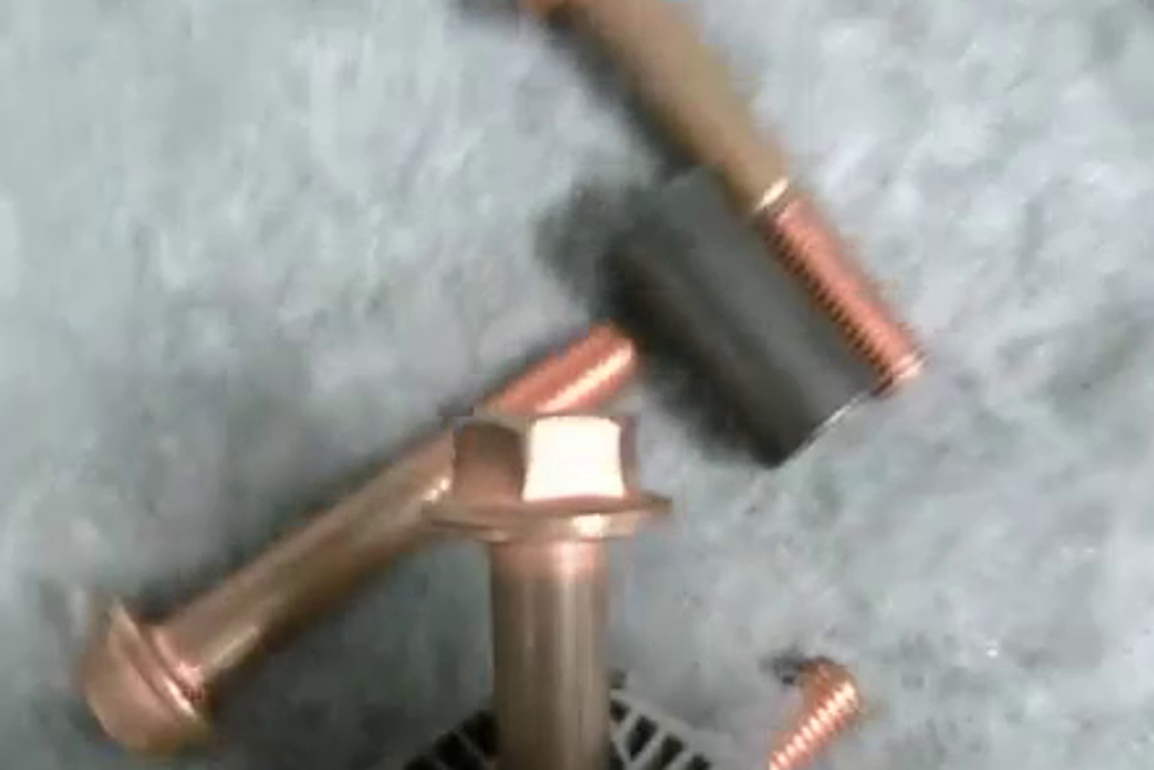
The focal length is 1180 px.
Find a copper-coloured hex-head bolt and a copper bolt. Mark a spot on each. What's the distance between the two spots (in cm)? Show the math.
Copper-coloured hex-head bolt: at (147, 674), depth: about 13.1 cm
Copper bolt: at (828, 687), depth: about 14.8 cm
Gap across the image: about 7.9 cm
Depth gap = 14.8 - 13.1 = 1.7 cm
Straight-line distance = sqrt(gap across the image^2 + depth gap^2) = sqrt(7.9^2 + 1.7^2) = 8.1 cm
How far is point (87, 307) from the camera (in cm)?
14.5
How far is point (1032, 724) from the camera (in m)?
0.15
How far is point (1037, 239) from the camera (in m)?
0.16
